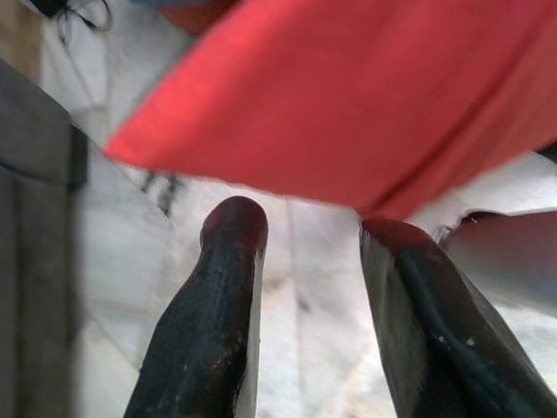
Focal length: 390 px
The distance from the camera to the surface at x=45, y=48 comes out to 0.967 meters.
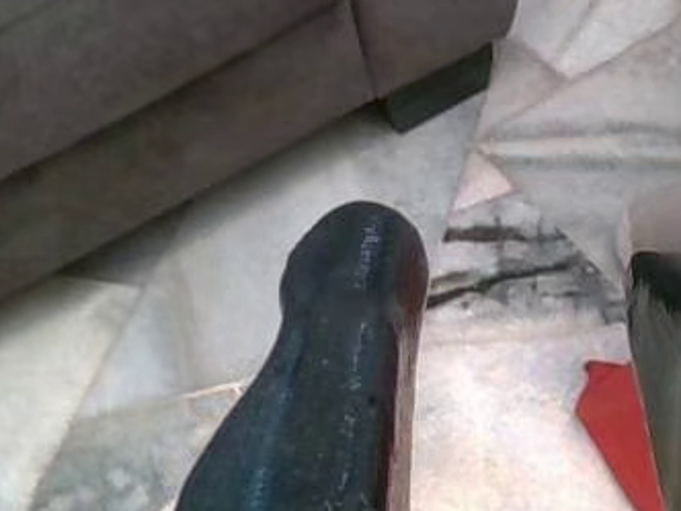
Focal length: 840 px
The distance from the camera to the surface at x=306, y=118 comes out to 0.797 meters.
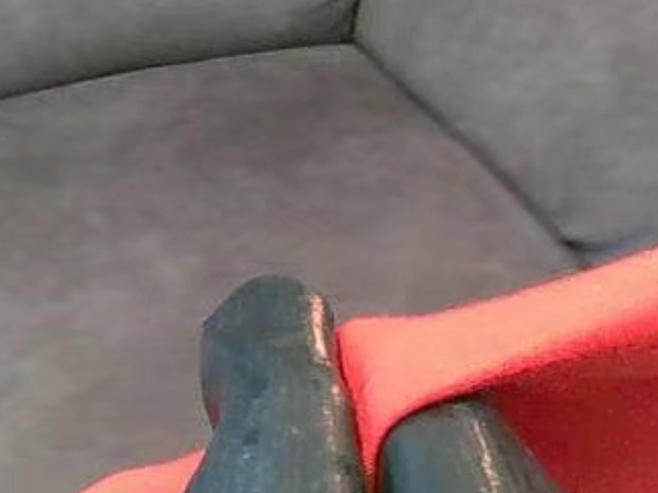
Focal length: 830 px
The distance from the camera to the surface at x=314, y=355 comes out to 0.073 meters.
